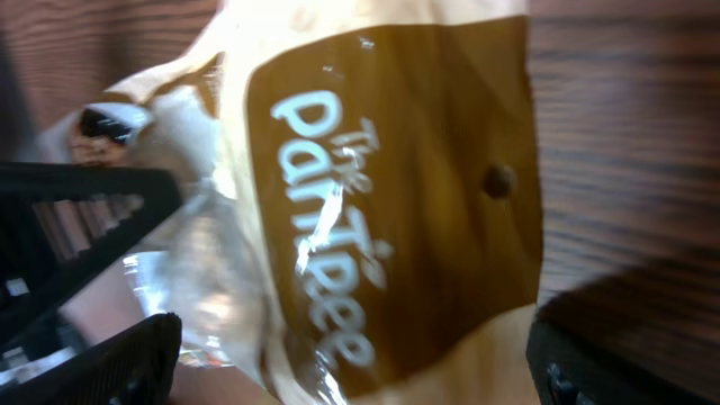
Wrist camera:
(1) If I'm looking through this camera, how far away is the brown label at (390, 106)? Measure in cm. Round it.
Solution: approximately 9 centimeters
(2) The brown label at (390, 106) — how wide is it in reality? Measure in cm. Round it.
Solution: approximately 7 centimeters
